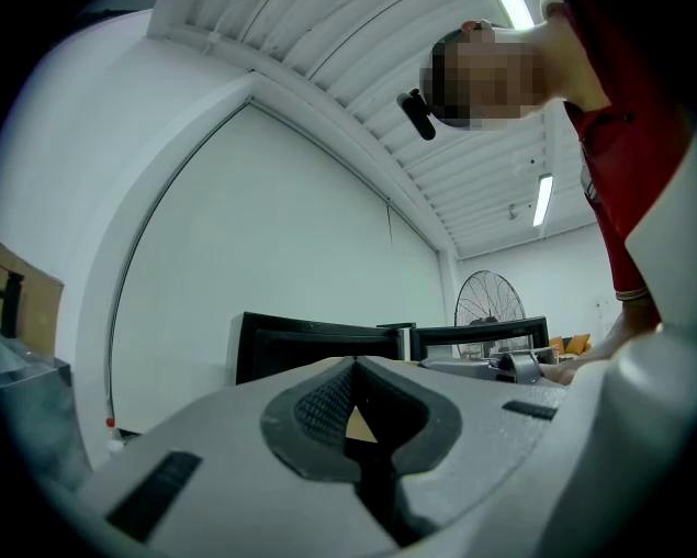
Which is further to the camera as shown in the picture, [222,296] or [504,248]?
[504,248]

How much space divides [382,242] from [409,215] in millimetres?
918

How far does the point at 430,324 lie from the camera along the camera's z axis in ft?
6.838

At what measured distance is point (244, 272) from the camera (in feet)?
2.367

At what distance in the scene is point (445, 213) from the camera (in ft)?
8.056

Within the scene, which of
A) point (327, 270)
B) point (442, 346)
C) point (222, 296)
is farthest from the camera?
point (327, 270)

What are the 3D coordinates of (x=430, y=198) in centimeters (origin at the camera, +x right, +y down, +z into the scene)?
(123.9, -121.8, 218.9)

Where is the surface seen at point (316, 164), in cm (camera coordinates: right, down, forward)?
(-27.2, -97.1, 122.0)

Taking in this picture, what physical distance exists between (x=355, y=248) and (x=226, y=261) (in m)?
0.916

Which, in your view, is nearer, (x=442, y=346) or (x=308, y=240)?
(x=442, y=346)

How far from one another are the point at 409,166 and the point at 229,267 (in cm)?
216.4

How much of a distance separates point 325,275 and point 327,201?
60.4 cm

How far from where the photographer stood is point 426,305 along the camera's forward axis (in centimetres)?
208.3

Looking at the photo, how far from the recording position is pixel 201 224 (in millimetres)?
607

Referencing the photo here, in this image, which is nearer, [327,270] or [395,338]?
[395,338]

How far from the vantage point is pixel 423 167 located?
1.756m

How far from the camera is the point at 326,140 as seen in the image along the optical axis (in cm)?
126.6

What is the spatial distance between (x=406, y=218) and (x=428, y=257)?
0.810 metres

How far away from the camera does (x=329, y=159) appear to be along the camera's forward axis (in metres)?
1.351

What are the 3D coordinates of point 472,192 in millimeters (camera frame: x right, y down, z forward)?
(1873, -1303, 1976)

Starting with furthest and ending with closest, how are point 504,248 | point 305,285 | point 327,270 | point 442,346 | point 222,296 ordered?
1. point 504,248
2. point 327,270
3. point 305,285
4. point 222,296
5. point 442,346

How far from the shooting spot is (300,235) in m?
0.989

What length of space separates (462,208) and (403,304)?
6.759ft
